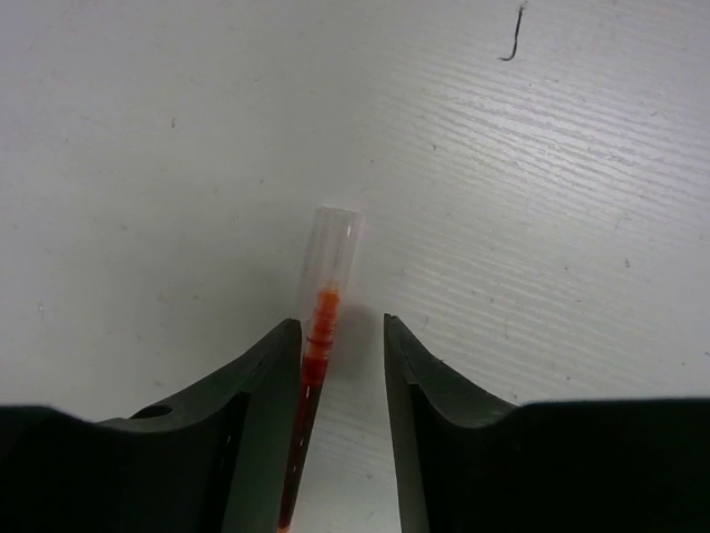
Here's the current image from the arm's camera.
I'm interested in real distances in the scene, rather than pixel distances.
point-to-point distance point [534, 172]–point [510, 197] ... 1 centimeter.
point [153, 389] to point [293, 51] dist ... 14 centimeters.
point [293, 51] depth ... 16 centimeters.
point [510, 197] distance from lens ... 16 centimeters.
